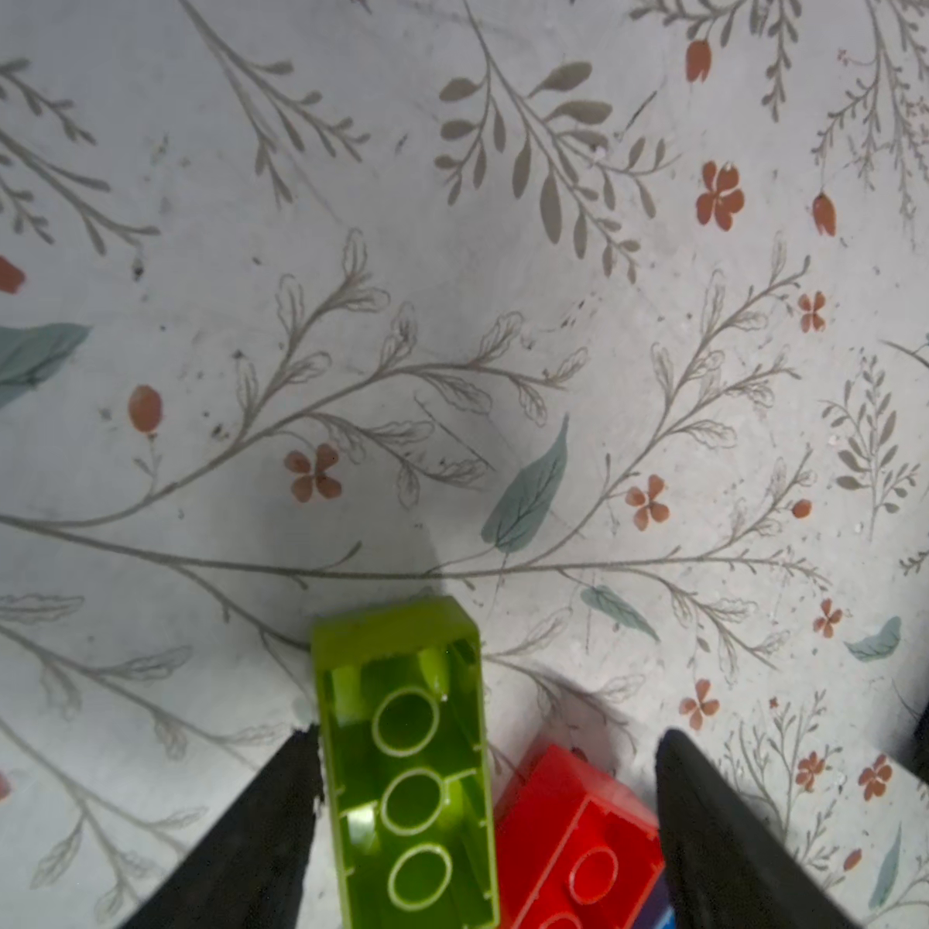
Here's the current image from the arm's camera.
Question: Measure how far the red lego sits above or below the gripper's centerline in the wrist view.
A) 0.040 meters down
B) 0.040 meters up
Answer: A

Question: how far do the fingers have to go forward to get to the red lego
I need it in m.
Answer: 0.006 meters

Question: Where is the red lego left-right relative to the gripper fingers, and how far?
A) 0.022 meters right
B) 0.022 meters left
Answer: A

